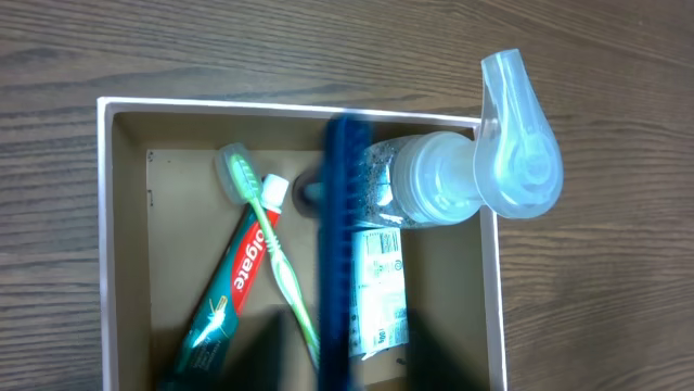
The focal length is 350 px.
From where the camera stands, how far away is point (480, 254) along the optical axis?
0.196 metres

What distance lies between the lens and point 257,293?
24.1 cm

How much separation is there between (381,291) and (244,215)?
10.7 cm

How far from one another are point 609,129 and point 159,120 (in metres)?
0.454

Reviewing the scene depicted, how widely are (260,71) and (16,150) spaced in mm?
150

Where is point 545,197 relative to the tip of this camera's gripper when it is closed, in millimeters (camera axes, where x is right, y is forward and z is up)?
(68, 23, 34)

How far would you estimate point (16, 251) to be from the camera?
7.67 inches

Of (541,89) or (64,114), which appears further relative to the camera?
(541,89)

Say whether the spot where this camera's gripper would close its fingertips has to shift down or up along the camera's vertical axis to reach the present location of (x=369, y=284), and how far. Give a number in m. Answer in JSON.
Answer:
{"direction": "down", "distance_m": 0.026}

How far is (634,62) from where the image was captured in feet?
1.380

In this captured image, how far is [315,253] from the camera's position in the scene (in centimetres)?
25.9

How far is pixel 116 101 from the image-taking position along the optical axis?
0.130 m

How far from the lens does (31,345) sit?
19.5 cm

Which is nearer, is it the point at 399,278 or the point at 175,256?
the point at 175,256

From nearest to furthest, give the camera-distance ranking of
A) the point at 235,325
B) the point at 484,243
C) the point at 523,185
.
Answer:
1. the point at 523,185
2. the point at 484,243
3. the point at 235,325

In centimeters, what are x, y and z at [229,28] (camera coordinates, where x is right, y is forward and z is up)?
(-8.3, 24.5, 11.7)

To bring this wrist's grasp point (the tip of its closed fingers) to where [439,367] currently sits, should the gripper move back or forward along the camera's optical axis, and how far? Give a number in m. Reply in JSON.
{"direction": "back", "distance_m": 0.030}

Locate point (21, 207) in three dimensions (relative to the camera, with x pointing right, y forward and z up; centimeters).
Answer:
(-18.4, 19.6, -0.6)

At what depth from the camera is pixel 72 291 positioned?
8.01 inches

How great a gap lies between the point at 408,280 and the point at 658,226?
36.7 cm

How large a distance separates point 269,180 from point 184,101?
94mm

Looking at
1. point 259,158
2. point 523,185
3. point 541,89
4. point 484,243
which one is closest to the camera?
point 523,185

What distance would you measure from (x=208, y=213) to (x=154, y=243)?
3.7 centimetres

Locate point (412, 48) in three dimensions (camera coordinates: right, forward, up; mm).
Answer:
(55, 301, 127)

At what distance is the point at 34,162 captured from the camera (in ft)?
0.655

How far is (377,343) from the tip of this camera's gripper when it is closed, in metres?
0.162

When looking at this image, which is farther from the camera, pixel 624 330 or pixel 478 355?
pixel 624 330
